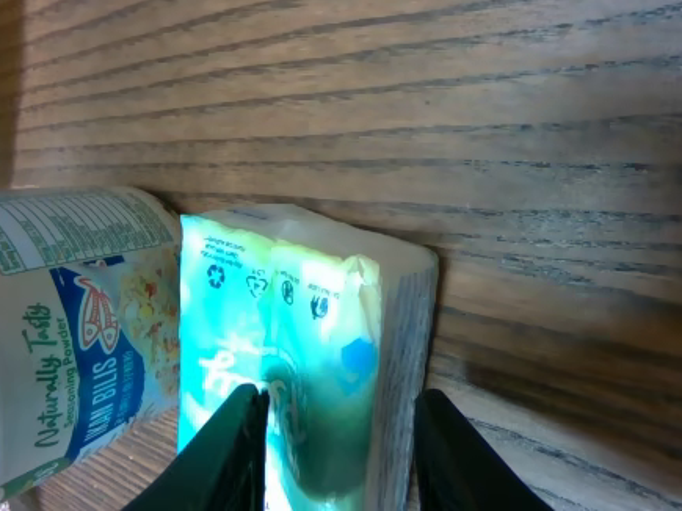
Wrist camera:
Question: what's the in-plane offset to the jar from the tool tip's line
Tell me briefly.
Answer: Shift it 2.4 inches left and 0.9 inches up.

